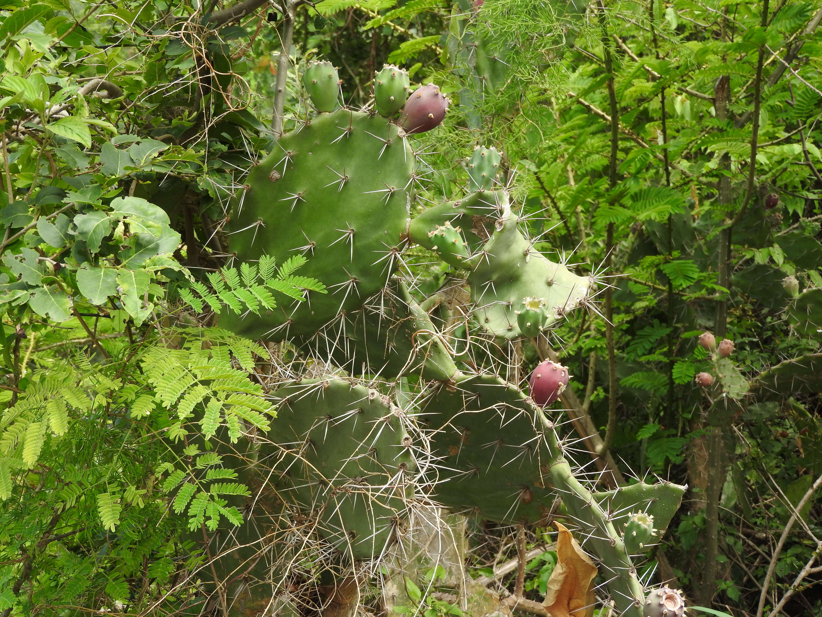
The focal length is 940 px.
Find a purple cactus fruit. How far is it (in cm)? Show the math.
Location: (424, 109)
Endpoints: (405, 132), (440, 92)
Apparent size = √((440 − 405)² + (132 − 92)²) = 53 px
Actual size ≈ 5.4 cm
Distance = focal length × actual size / apparent size = 940 × 5.4 / 53 = 95.8 cm
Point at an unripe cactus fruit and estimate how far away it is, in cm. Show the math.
Location: (390, 90)
Endpoints: (385, 117), (395, 67)
Apparent size = √((395 − 385)² + (117 − 67)²) = 51 px
Actual size ≈ 5.2 cm
Distance = focal length × actual size / apparent size = 940 × 5.2 / 51 = 95.8 cm
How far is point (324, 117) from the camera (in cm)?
98.9
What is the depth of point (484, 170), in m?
1.003
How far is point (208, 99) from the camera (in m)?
0.977
